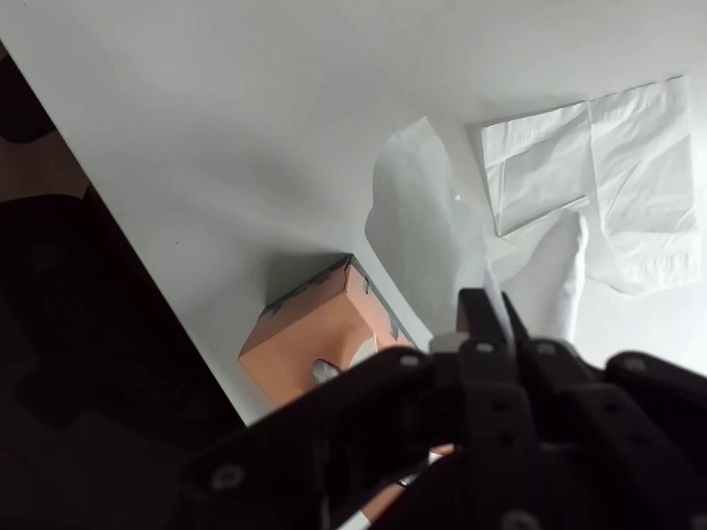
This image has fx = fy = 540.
1. Can you tell how far the white tissue at (414,214) is from the camera? In m, please. Return JSON.
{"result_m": 0.198}
2. I'd like the distance from the camera to the surface at (9,421). In m, please. Return JSON.
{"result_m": 0.619}
3. If you measured from the camera, would the surface at (579,467) or the surface at (438,352) be closer? Return JSON.
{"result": "surface at (579,467)"}
4. What's the z-distance of the surface at (539,199) from the camera? In m, please. Return JSON.
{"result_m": 0.543}
5. Is it more than 0.95 m from the camera to the surface at (446,48)? Return JSON.
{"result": false}
